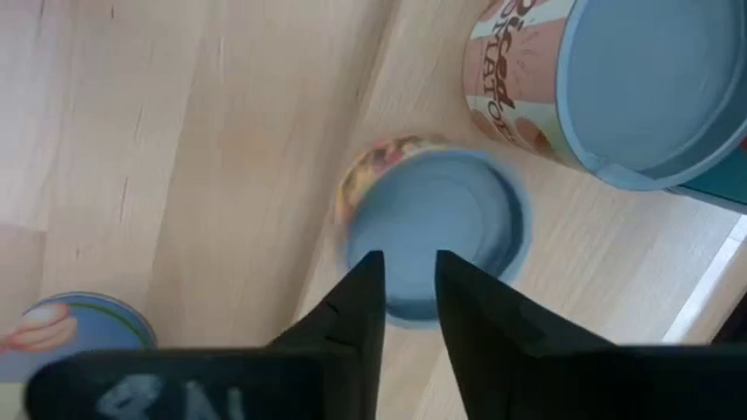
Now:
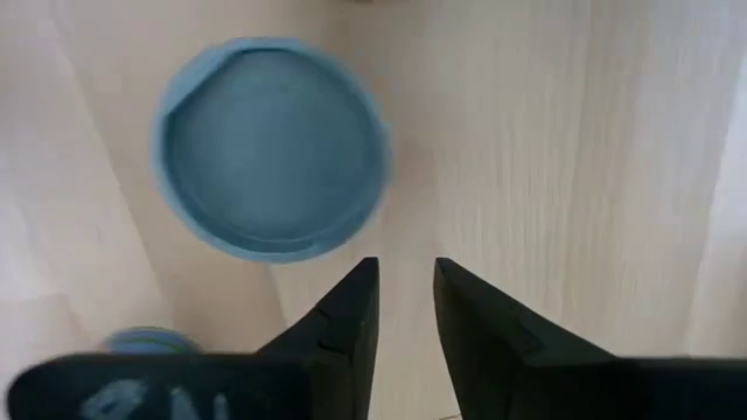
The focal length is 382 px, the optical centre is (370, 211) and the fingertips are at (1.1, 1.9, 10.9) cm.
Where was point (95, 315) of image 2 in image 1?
[67, 269]
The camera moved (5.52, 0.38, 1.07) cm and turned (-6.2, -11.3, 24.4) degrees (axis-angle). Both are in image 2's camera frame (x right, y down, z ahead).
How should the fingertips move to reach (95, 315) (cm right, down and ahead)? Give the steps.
In image 1: (67, 269)
Lens distortion: small
Without the rotation = (67, 269) rotated by (6.2, 11.3, -24.4) degrees = (212, 313)
Disparity in x = 212 - 95 = 117 px
Pixels from centre = 212 - 370 = -158 px
Depth = (focal length * move right - pixels from centre * move ahead) / disparity = (382 * 5.52 - (-158) * 1.07) / 117 = (2108.64 - (-169.06)) / 117 = 2277.7 / 117 = 19.5 cm
Right of the camera ~ -14.3 cm
Down from the camera ~ 5.4 cm
Offset = (right, down, depth) - fingertips = (-14.3, 5.4, 19.5) - (1.1, 1.9, 10.9) = (-15.4, 3.5, 8.6) cm
Between the fingers? no
